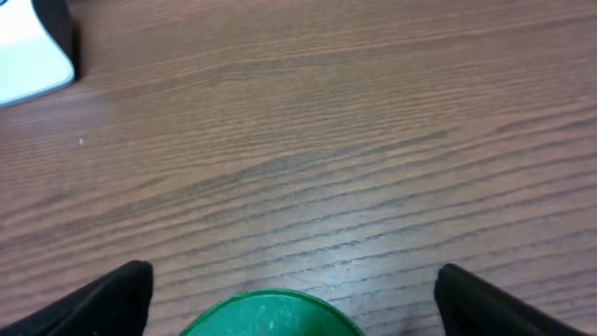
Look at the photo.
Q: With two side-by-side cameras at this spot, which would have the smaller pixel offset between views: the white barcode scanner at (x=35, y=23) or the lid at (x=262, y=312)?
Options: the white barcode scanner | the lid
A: the white barcode scanner
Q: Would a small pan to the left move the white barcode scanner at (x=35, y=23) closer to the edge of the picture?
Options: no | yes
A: no
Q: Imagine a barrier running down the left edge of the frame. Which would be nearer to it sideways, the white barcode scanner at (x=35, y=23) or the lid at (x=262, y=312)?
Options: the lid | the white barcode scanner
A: the white barcode scanner
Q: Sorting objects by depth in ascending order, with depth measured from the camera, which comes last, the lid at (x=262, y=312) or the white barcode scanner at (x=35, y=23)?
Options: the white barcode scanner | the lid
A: the white barcode scanner
